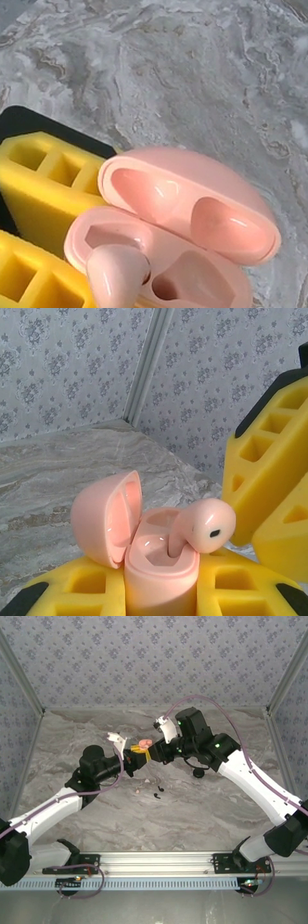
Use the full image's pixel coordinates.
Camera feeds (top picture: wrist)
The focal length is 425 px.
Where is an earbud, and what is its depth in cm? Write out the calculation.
Location: (116, 281)
Edges: (89, 285), (143, 285)
Apparent size = 143 - 89 = 54 px
True size ≈ 1.1 cm
Depth = focal length · true size / apparent size = 425 · 1.1 / 54 = 8.7 cm
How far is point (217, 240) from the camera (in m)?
0.11
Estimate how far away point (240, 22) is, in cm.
48.8
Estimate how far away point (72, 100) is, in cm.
53.0
